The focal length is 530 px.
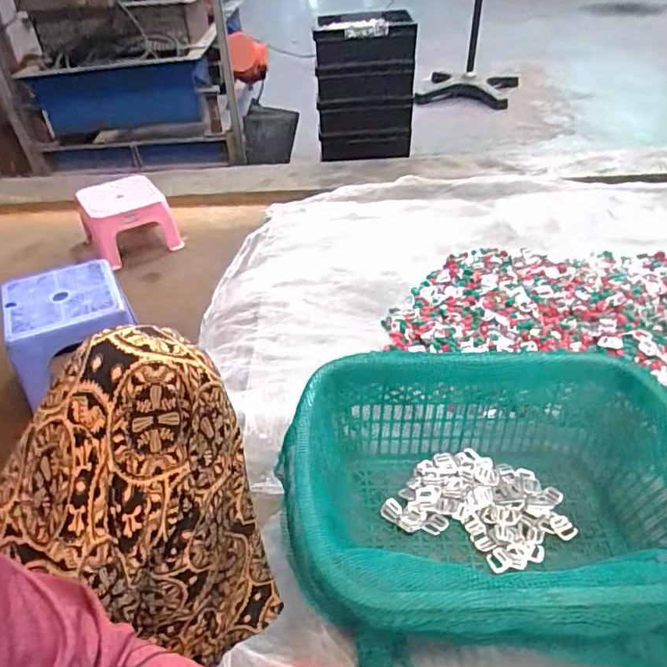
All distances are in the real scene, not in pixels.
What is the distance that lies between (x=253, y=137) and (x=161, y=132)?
374 mm

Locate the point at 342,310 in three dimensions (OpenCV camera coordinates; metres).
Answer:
(0.018, -0.040, 1.093)

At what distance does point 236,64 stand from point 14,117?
0.98 meters

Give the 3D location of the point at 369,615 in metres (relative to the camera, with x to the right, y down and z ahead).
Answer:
(0.033, 0.255, 0.454)

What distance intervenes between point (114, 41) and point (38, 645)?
2496mm

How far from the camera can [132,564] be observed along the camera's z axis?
33.4 cm

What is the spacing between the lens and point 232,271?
4.259 ft

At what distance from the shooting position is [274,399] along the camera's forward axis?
885mm

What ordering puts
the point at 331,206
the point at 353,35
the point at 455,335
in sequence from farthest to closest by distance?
the point at 353,35 → the point at 331,206 → the point at 455,335

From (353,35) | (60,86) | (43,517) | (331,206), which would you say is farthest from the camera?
(353,35)

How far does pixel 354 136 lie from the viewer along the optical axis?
2.30 m

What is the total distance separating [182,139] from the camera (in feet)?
7.35

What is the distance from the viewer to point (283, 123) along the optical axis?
2.31 m

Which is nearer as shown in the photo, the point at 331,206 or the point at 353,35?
the point at 331,206

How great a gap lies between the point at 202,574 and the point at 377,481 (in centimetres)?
40.8

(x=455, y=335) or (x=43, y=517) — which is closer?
(x=43, y=517)

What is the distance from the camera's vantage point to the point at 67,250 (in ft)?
5.44

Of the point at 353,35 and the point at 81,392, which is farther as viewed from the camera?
the point at 353,35

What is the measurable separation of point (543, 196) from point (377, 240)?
58.3cm

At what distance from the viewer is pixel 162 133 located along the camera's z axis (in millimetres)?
2223

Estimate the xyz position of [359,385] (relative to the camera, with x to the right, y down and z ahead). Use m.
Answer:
(0.034, 0.073, 0.719)

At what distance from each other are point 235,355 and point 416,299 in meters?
0.41

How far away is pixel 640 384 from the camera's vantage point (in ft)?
2.29
